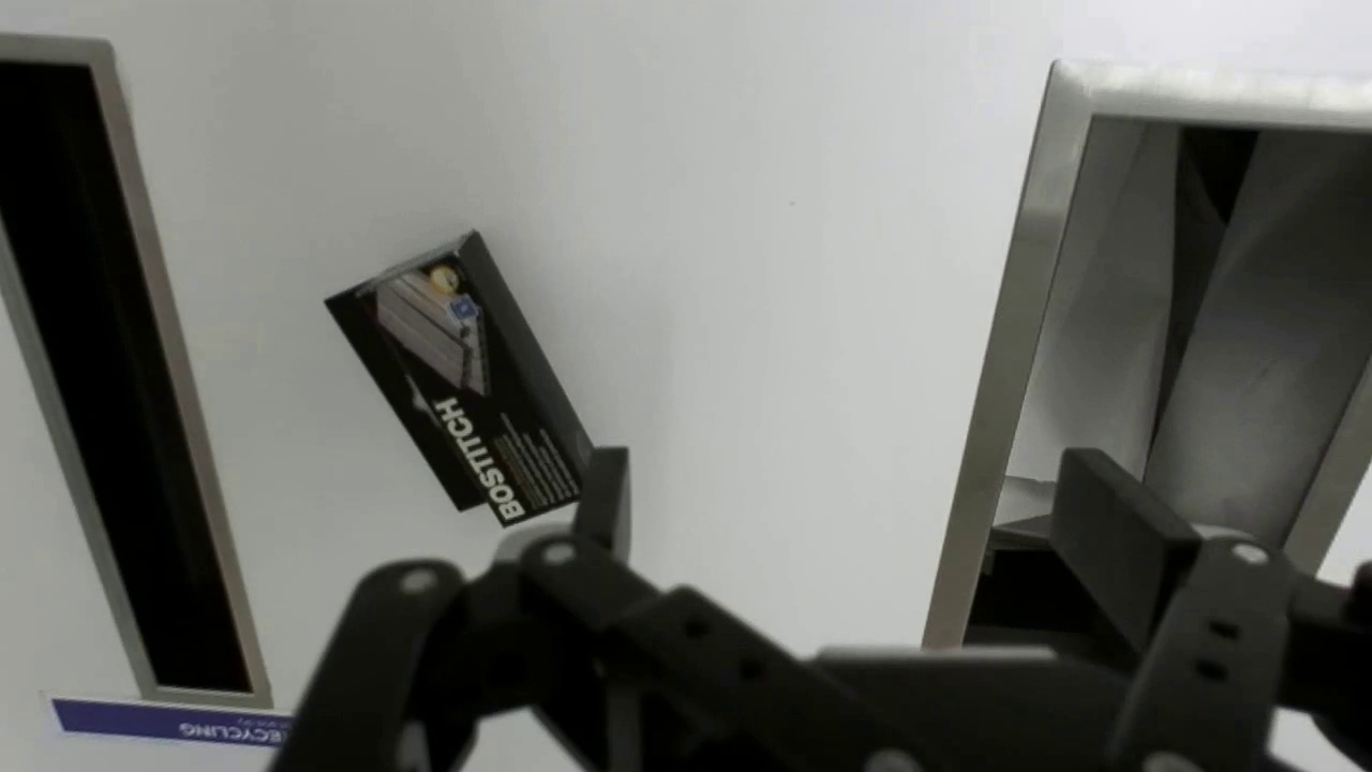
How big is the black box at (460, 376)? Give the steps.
Real size ~ 11.1 cm
Edge pixels: (400, 265), (535, 514)
Apparent size = sqrt((535 - 400)**2 + (514 - 265)**2) = 283 px
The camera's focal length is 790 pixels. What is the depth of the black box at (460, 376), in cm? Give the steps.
Distance from the camera = focal length * real size / apparent size = 790 * 11.1 / 283 = 31.0 cm
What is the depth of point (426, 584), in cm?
10.5
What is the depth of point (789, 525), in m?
0.354
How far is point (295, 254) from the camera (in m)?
0.310
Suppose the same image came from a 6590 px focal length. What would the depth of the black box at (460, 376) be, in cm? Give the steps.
Distance from the camera = focal length * real size / apparent size = 6590 * 11.1 / 283 = 258.5 cm
